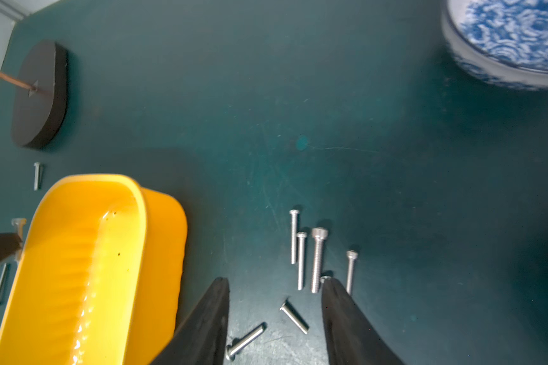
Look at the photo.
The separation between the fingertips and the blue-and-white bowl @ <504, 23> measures 0.21 m.
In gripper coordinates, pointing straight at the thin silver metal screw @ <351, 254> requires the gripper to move down.
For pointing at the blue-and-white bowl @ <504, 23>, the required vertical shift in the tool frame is up.
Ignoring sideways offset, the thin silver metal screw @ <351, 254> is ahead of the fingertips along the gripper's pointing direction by 0.06 m.
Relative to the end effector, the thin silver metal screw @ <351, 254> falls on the right.
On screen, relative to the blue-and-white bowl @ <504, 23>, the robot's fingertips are lower.
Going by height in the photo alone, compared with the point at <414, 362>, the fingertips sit higher.
